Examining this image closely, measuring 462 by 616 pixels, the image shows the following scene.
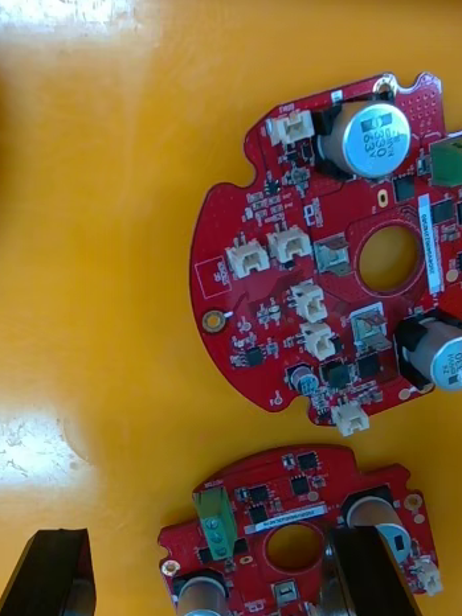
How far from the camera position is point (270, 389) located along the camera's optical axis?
0.470 feet

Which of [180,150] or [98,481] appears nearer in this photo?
[180,150]

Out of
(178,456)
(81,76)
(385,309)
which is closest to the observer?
(81,76)

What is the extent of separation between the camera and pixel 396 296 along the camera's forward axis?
0.144 metres

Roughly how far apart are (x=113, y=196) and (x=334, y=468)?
10.9 cm

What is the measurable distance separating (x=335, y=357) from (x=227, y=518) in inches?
2.47

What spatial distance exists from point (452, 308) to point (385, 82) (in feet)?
0.215

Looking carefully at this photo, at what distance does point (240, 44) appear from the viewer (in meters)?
0.122

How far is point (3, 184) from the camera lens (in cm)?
12.9

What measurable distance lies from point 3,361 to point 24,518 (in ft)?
0.195

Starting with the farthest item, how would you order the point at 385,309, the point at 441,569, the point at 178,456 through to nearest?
the point at 441,569
the point at 178,456
the point at 385,309

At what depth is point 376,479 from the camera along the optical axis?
0.564 feet

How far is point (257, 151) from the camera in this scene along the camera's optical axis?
0.121 meters

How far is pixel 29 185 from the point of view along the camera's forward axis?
13.0 centimetres

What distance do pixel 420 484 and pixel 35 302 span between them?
0.139 meters

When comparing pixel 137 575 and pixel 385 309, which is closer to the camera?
pixel 385 309

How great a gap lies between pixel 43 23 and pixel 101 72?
16mm

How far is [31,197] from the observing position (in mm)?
131

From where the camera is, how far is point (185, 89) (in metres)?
0.125

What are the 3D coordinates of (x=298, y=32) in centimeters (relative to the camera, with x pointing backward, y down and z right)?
(-12.2, -6.6, 1.6)

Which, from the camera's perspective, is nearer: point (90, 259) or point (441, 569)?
point (90, 259)

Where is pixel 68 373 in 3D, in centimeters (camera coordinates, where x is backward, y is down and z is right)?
(-15.1, 1.9, -4.8)

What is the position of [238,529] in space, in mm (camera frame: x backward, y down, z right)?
(-175, 74, 3)
